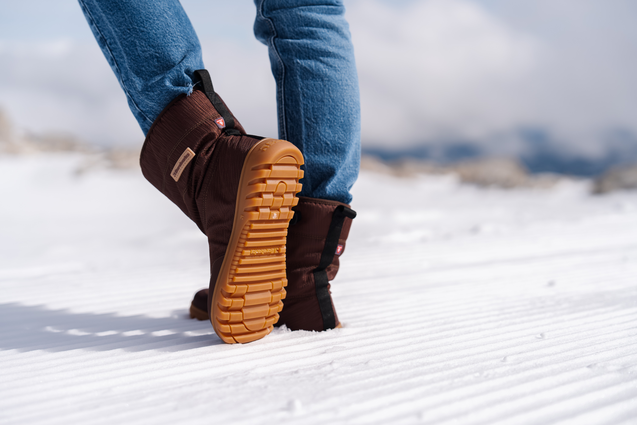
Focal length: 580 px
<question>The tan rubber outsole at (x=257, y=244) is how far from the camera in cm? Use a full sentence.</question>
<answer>The scene depth at the tan rubber outsole at (x=257, y=244) is 67.4 cm.</answer>
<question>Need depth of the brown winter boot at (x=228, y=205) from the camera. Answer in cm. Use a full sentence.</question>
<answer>In camera coordinates, the brown winter boot at (x=228, y=205) has a depth of 69.4 cm.</answer>
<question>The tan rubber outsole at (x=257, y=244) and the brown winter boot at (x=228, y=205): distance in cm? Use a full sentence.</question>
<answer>A straight line from the tan rubber outsole at (x=257, y=244) to the brown winter boot at (x=228, y=205) would be 6.2 cm long.</answer>
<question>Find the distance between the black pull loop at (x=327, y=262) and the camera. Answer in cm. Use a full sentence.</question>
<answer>Along the camera's viewing axis, the black pull loop at (x=327, y=262) is 76.9 cm out.</answer>
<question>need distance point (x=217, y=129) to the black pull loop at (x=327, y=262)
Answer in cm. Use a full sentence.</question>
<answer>In the real scene, point (x=217, y=129) and the black pull loop at (x=327, y=262) are separated by 22.4 cm, point to point.</answer>
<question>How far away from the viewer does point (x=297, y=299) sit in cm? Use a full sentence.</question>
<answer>In camera coordinates, point (x=297, y=299) has a depth of 76.8 cm.</answer>
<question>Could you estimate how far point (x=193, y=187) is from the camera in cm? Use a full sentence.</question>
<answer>The range from the camera to point (x=193, y=187) is 72.7 cm.</answer>
